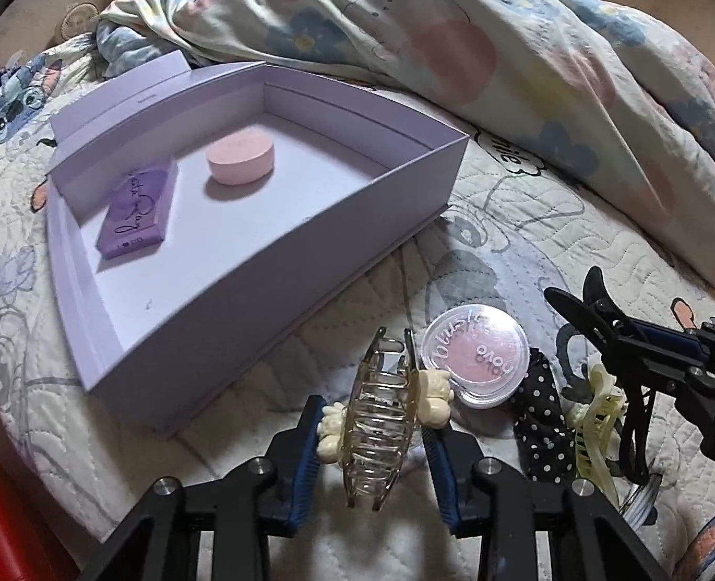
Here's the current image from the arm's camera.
Input: Kindly provide the distance between the surface at (137, 467) and the surface at (414, 225). Report lengths in meters.
Output: ~0.195 meters
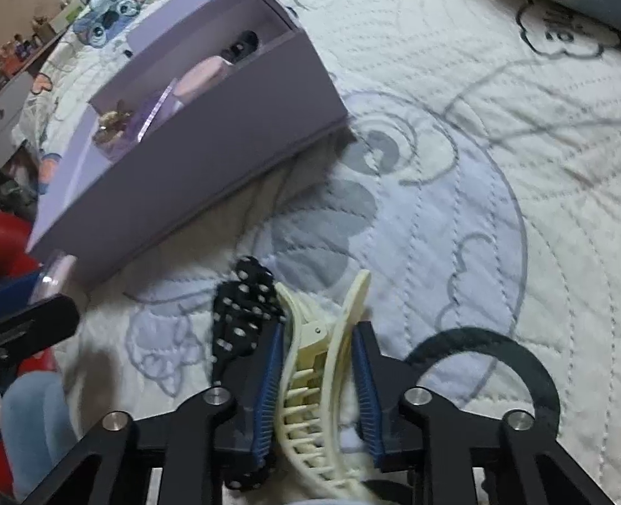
Input: Kindly provide the distance between the surface at (457, 280) and the surface at (382, 438). Report lengths in meters.
Output: ~0.080 meters
